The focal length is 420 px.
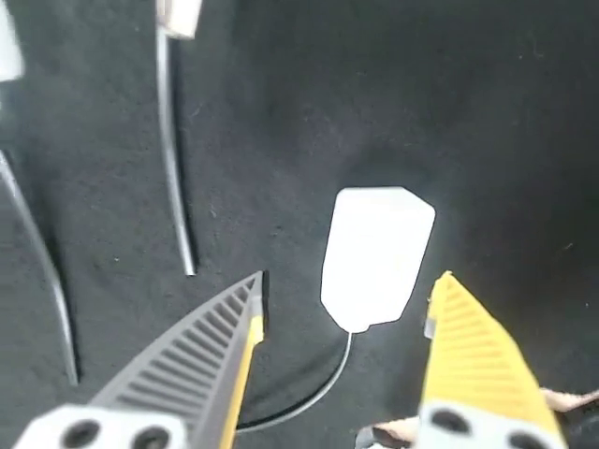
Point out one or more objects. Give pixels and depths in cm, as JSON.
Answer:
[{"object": "white outlet socket", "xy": [374, 253], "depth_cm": 13.4}]

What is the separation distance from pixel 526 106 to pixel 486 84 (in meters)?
0.02

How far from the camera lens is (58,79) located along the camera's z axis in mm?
137

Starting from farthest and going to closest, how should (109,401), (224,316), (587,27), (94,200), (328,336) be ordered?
(328,336), (94,200), (587,27), (224,316), (109,401)

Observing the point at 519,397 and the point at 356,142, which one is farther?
the point at 356,142

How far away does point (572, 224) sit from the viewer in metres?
0.16

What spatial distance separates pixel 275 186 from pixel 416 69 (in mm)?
61

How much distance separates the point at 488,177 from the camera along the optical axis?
0.15m

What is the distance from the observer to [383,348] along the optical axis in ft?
0.62

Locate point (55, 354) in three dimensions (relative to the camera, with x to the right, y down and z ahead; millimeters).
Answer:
(-104, 60, 190)

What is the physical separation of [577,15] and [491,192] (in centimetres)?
6.1

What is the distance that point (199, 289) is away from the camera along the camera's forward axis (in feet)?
0.57

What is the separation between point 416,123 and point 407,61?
0.02 meters

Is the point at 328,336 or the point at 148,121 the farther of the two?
the point at 328,336

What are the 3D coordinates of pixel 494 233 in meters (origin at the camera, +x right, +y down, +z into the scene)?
(0.079, 0.005, 0.164)

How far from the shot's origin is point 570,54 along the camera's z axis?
135mm

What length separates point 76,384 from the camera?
0.650ft

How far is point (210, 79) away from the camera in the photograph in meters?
0.14
